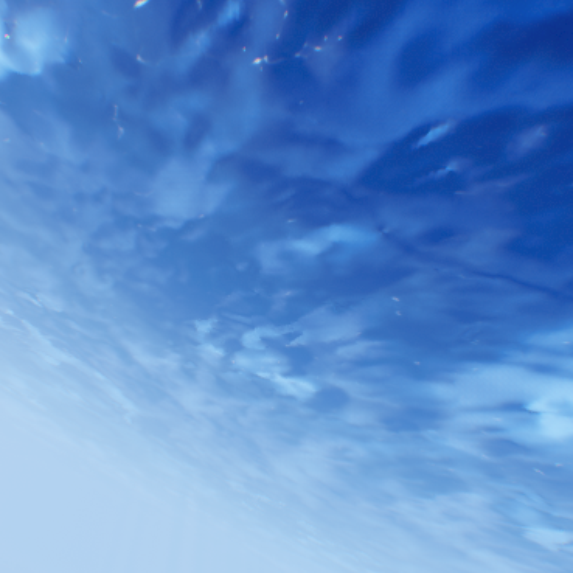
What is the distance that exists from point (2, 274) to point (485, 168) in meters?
18.6

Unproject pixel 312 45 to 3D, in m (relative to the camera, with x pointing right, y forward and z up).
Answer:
(0.35, 7.10, 3.34)

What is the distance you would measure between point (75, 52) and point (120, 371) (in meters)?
17.7

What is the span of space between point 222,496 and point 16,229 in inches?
1278

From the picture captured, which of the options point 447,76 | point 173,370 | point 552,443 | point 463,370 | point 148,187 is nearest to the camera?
point 447,76

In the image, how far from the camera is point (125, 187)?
11.5 m

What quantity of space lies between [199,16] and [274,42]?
1.19 meters

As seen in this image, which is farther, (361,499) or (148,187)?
(361,499)

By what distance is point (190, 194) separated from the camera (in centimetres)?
1077

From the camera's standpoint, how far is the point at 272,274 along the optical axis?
11.9 m

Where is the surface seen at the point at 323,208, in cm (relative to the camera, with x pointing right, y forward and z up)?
(68, 955, 146)

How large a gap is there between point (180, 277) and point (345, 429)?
28.2 ft

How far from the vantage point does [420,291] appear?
10.3m

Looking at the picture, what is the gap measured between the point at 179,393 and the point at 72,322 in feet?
18.9

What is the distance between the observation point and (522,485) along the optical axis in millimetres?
15856

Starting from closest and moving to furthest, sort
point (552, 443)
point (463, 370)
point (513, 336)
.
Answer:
point (513, 336) → point (463, 370) → point (552, 443)

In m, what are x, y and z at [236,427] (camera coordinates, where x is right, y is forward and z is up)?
(-2.43, 23.44, -6.79)

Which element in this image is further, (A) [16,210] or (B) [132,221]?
(A) [16,210]

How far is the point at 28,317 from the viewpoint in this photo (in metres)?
22.7

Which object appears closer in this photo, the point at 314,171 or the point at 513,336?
the point at 314,171

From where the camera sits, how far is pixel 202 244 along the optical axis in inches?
477

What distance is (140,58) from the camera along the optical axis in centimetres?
840

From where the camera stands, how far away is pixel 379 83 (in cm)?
716
